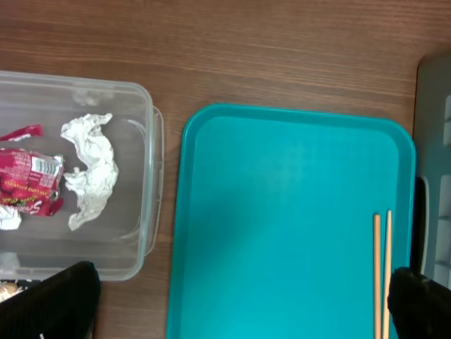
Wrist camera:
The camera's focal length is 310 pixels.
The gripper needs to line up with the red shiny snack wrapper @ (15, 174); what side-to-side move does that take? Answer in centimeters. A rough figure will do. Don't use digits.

Twenty-six centimetres left.

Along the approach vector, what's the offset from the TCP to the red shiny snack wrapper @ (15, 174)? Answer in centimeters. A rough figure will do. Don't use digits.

Twenty-four centimetres.

